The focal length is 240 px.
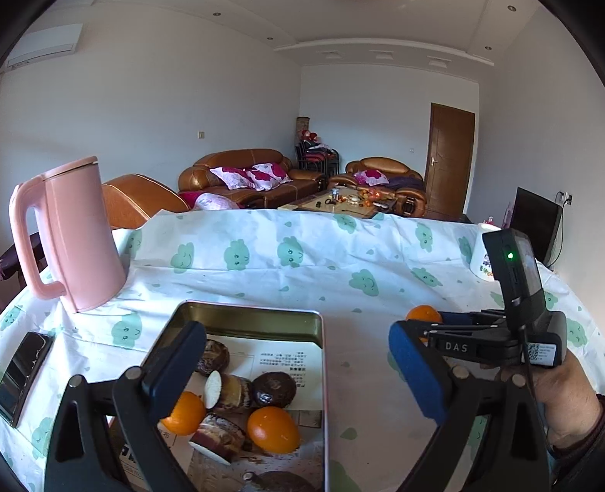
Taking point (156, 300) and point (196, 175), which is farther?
point (196, 175)

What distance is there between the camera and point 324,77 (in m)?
3.88

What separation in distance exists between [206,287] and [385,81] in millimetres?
4770

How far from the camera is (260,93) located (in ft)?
10.65

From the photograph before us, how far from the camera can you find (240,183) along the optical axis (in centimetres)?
237.3

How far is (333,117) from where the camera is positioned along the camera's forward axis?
413.9 centimetres

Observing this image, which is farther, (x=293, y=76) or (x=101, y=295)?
(x=293, y=76)

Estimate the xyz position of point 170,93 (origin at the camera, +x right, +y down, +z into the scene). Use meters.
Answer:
(-1.452, -1.733, 1.919)

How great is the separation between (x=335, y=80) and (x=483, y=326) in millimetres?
5000

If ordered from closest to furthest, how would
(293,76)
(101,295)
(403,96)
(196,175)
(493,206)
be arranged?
1. (101,295)
2. (196,175)
3. (493,206)
4. (403,96)
5. (293,76)

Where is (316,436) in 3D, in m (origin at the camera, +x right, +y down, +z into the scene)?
(0.013, 0.150, 0.141)

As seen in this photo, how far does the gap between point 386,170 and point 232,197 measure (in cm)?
271.9

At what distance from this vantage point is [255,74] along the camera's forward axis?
9.774ft

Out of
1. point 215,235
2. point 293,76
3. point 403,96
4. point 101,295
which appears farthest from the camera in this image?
point 293,76

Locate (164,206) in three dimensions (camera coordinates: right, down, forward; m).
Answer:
(-0.708, -0.212, 1.055)

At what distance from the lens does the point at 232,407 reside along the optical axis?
0.14 metres

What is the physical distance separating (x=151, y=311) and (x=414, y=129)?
4.58 meters

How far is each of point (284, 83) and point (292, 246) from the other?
4.51 m

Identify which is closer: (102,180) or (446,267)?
(446,267)

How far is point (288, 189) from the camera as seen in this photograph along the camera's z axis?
9.403ft

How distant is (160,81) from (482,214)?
4752 mm

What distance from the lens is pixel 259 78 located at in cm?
308.5

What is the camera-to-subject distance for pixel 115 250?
0.973ft
